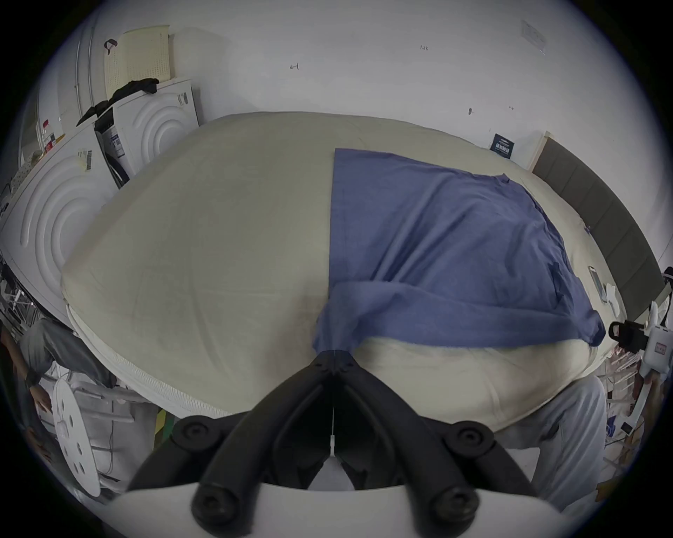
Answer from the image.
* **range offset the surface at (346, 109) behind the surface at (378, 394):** 76 centimetres
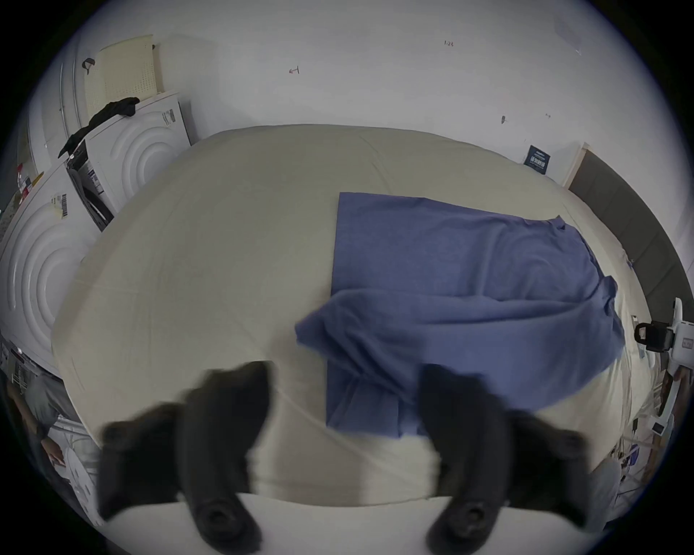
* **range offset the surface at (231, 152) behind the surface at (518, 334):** 31 centimetres
